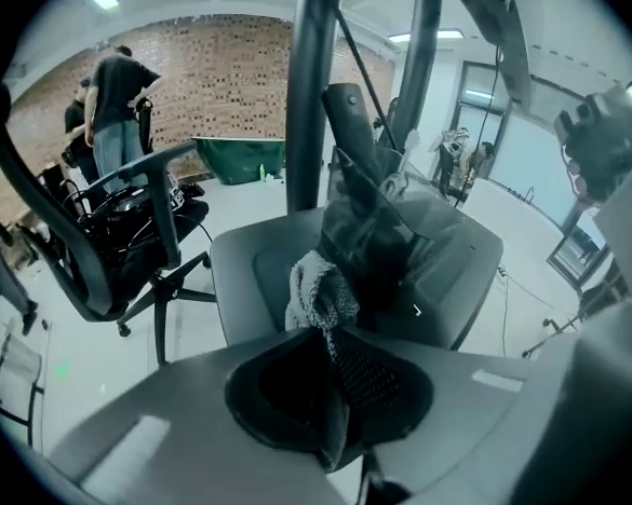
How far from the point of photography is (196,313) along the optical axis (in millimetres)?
784

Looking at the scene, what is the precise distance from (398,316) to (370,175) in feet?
0.40

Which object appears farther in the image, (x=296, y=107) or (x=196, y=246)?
(x=196, y=246)

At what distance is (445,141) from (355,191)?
3583mm

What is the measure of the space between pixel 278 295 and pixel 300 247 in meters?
0.06

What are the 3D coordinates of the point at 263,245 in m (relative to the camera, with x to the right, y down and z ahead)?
(-0.058, -0.008, 0.175)

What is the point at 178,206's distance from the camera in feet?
1.50

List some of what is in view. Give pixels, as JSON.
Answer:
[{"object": "pale knitted cloth", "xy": [318, 289]}]

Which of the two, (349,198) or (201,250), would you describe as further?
(201,250)

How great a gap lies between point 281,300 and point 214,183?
260.7 cm

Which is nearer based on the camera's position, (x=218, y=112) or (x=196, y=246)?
(x=196, y=246)

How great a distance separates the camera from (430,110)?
1967 mm

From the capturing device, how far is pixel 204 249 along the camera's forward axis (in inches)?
44.39

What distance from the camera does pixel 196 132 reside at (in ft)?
5.44

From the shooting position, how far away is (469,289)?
0.14m

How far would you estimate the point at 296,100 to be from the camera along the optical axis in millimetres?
141

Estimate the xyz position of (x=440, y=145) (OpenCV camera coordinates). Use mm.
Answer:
(2254, -1977, 2171)

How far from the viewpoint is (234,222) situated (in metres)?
1.39
